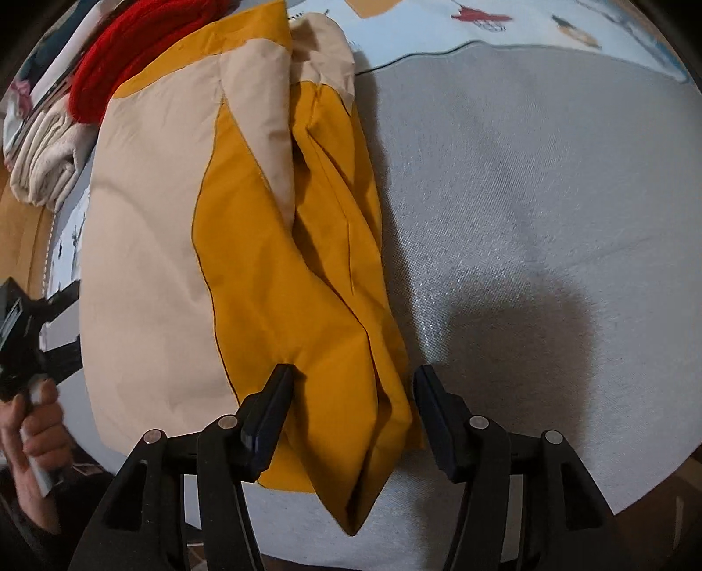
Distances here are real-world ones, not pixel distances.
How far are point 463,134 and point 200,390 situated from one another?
248 millimetres

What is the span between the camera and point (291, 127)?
11.6 centimetres

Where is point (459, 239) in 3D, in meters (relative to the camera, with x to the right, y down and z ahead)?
(0.059, -0.032, 0.137)

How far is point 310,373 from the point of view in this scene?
0.361 ft

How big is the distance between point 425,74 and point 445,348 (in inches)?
7.93

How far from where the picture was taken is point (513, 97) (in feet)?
0.421

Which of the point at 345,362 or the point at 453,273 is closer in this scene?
the point at 345,362

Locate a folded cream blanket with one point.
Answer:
(48, 154)

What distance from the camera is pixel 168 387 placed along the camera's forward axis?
0.173 meters

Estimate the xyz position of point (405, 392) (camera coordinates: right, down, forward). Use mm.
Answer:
(24, 42, 114)

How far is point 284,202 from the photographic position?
11.6 centimetres

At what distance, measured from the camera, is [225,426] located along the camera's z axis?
0.074 m

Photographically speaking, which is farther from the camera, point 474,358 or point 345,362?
point 474,358

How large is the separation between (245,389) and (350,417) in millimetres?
56

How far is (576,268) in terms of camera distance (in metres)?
0.113

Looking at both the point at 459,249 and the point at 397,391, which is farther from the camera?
the point at 459,249

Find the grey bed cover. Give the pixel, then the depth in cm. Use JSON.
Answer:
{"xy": [527, 198], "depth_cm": 12.5}

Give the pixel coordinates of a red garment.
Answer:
(132,57)

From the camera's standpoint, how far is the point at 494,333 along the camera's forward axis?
5.01 inches

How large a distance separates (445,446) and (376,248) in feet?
0.271
